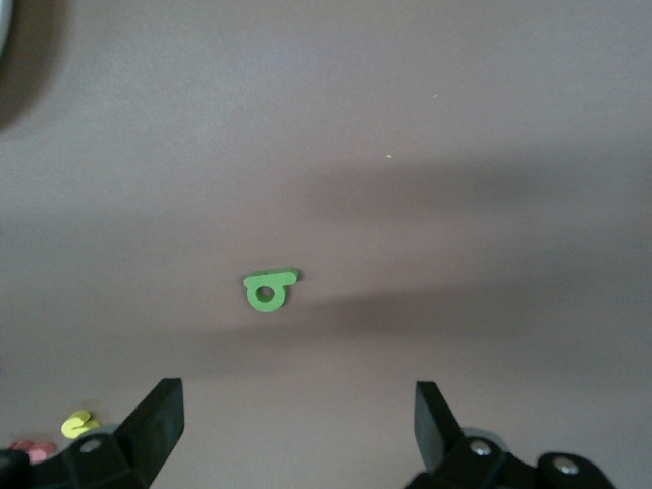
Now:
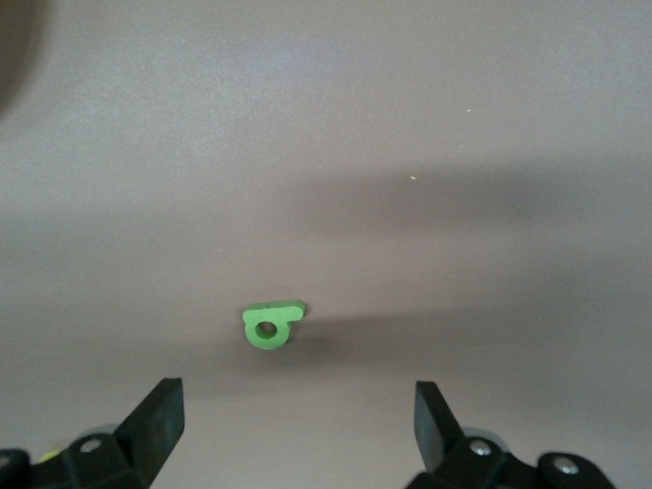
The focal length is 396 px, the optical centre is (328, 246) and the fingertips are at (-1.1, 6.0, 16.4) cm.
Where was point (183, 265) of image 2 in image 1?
[190, 239]
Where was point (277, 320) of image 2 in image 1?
[274, 285]
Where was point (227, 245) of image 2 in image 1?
[229, 220]
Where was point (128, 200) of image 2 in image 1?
[140, 183]
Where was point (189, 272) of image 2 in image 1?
[195, 245]
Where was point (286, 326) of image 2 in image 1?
[282, 290]
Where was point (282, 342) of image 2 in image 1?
[280, 304]
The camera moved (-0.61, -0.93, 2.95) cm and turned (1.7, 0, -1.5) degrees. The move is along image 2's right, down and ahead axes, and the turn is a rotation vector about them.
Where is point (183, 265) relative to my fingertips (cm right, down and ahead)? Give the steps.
In image 1: (190, 239)
Lens distortion: small
Without the rotation = (190, 239) rotated by (-1.7, 0, 1.5) degrees = (190, 247)
Disparity in y = 247 - 265 = -18 px
Pixels from centre = 247 - 246 = 1 px
Depth = (focal length × move down - pixels from centre × move ahead) / disparity = (396 × (-0.93) - 1 × 2.95) / (-18) = (-368.28 - 2.95) / (-18) = -371.23 / (-18) = 20.6 cm
Right of the camera = (x - centre x) × depth / focal length = (183 - 328) × 20.6 / 396 = -7.5 cm
Down from the camera = (y - centre y) × depth / focal length = (265 - 246) × 20.6 / 396 = 1.0 cm
From the fingertips = (right, down, depth) - fingertips = (-7.5, 1.0, 20.6) - (-1.1, 6.0, 16.4) = (-6.4, -5.0, 4.2) cm
Between the fingers? no
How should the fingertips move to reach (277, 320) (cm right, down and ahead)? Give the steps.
In image 1: (274, 285)
Lens distortion: small
Without the rotation = (274, 285) rotated by (-1.7, 0, 1.5) degrees = (273, 295)
Disparity in y = 295 - 320 = -25 px
Pixels from centre = 295 - 246 = 49 px
Depth = (focal length × move down - pixels from centre × move ahead) / disparity = (396 × (-0.93) - 49 × 2.95) / (-25) = (-368.28 - 144.55) / (-25) = -512.83 / (-25) = 20.5 cm
Right of the camera = (x - centre x) × depth / focal length = (277 - 328) × 20.5 / 396 = -2.6 cm
Down from the camera = (y - centre y) × depth / focal length = (320 - 246) × 20.5 / 396 = 3.8 cm
From the fingertips = (right, down, depth) - fingertips = (-2.6, 3.8, 20.5) - (-1.1, 6.0, 16.4) = (-1.5, -2.2, 4.1) cm
Between the fingers? no
